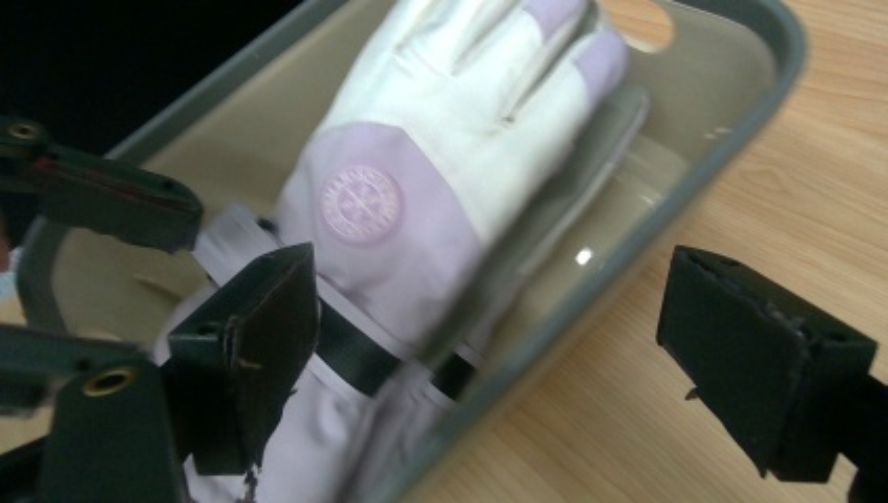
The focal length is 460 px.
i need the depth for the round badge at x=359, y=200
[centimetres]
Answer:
Approx. 16.9 centimetres
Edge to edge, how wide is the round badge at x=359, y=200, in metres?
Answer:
Approx. 0.030 metres
